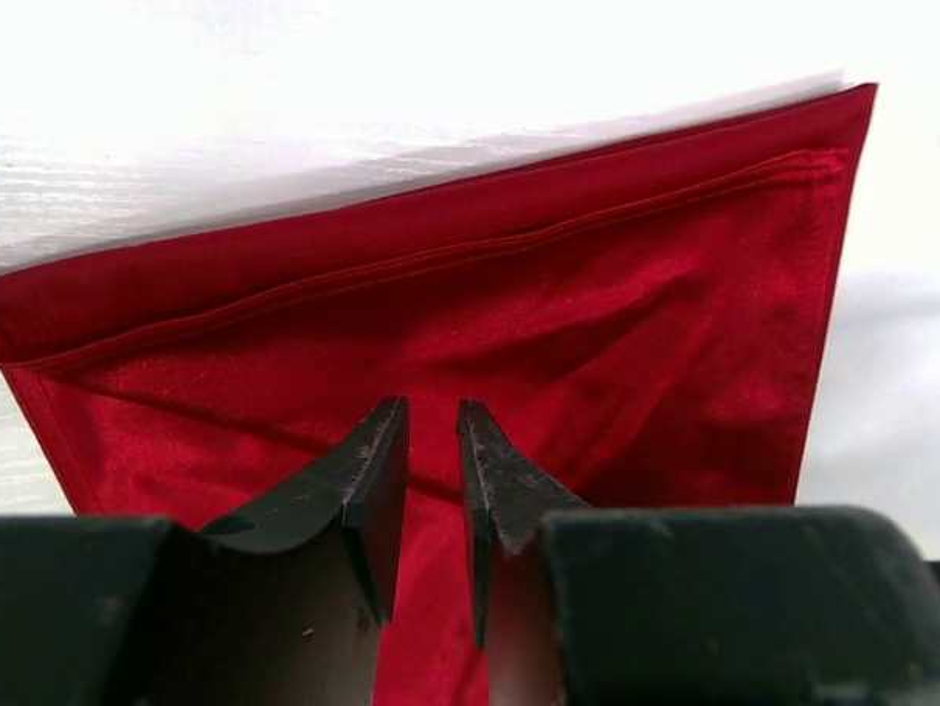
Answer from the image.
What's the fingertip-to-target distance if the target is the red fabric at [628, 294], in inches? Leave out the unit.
3.1
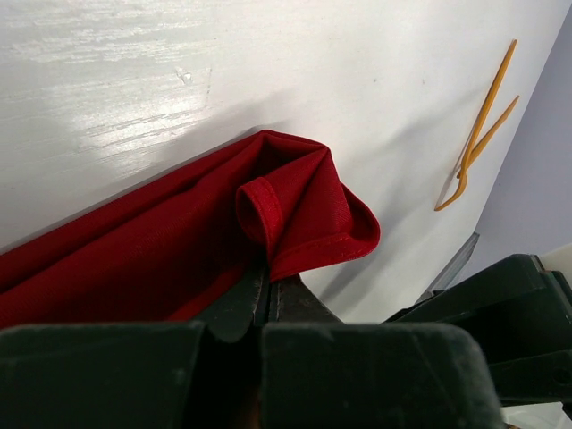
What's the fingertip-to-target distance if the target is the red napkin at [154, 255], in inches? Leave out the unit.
2.2
